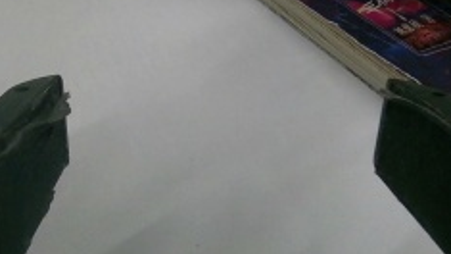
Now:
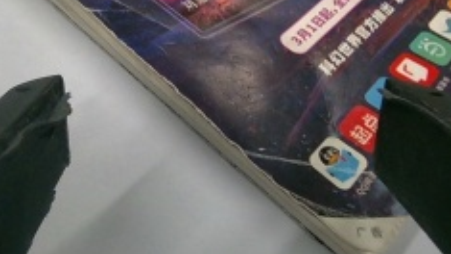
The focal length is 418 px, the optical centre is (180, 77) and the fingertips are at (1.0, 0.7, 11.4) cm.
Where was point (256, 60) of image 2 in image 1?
out of view
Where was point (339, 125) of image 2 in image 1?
out of view
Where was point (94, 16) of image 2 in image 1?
[335, 26]
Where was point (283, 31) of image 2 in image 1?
out of view
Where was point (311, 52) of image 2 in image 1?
out of view
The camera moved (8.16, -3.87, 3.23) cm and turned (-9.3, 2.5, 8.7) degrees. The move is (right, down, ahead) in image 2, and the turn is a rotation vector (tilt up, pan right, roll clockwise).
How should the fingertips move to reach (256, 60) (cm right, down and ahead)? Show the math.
Match in image 1: out of view, so can't triangulate
Depth ~ 13.8 cm
Right of the camera = (x - centre x) * depth / focal length = (256 - 180) * 13.8 / 418 = 2.5 cm
Down from the camera = (y - centre y) * depth / focal length = (60 - 77) * 13.8 / 418 = -0.6 cm
Offset = (right, down, depth) - fingertips = (2.5, -0.6, 13.8) - (1.0, 0.7, 11.4) = (1.5, -1.3, 2.4) cm
Between the fingers? no
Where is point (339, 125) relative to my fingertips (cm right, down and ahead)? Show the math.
Match in image 1: out of view, so can't triangulate
Depth ~ 12.5 cm
Right of the camera = (x - centre x) * depth / focal length = (339 - 180) * 12.5 / 418 = 4.8 cm
Down from the camera = (y - centre y) * depth / focal length = (125 - 77) * 12.5 / 418 = 1.4 cm
Offset = (right, down, depth) - fingertips = (4.8, 1.4, 12.5) - (1.0, 0.7, 11.4) = (3.8, 0.7, 1.1) cm
Between the fingers? maybe
